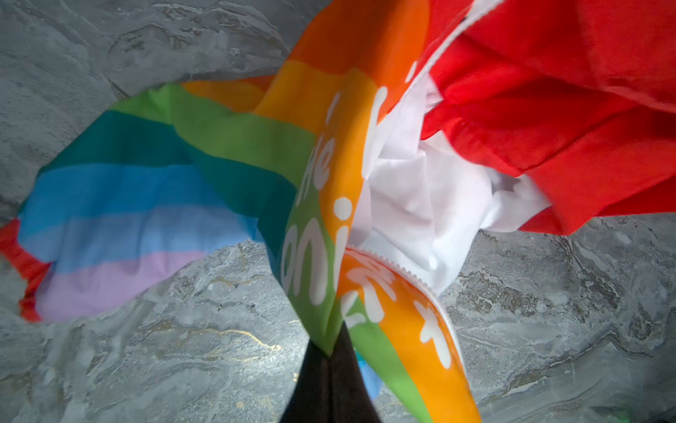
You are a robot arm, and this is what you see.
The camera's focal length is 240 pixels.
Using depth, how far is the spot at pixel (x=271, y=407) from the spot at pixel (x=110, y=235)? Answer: 19.6 cm
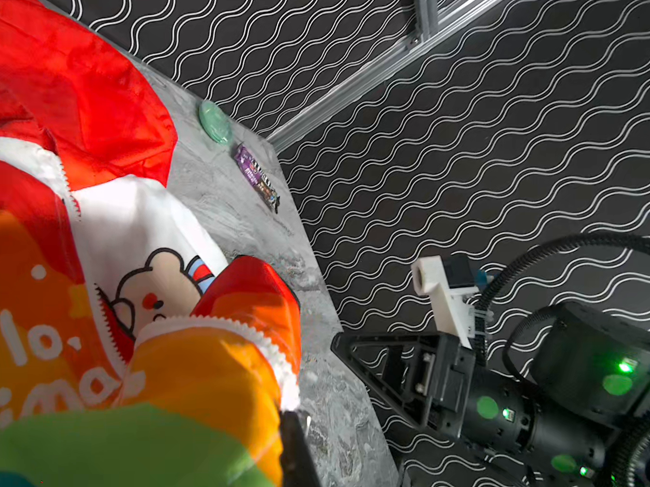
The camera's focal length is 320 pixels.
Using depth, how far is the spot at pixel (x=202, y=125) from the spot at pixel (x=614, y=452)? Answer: 56.0 cm
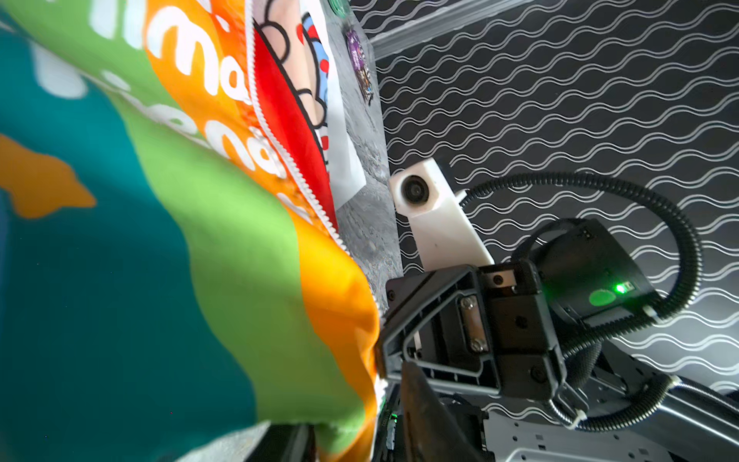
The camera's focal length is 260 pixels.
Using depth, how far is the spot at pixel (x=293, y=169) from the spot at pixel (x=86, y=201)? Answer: 11.3 cm
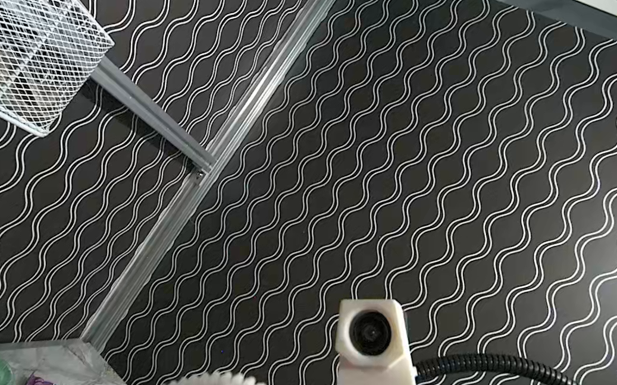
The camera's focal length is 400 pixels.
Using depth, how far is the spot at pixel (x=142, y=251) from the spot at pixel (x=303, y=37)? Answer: 52.6 cm
